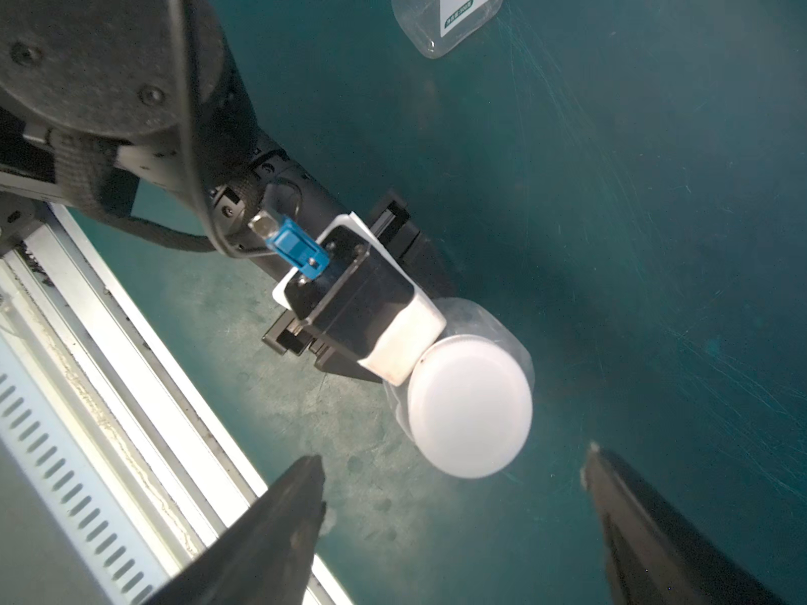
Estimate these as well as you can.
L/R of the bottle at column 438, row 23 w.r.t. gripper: left
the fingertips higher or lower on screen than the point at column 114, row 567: higher
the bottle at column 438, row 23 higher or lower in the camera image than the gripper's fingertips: higher
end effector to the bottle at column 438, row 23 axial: 25.8 cm
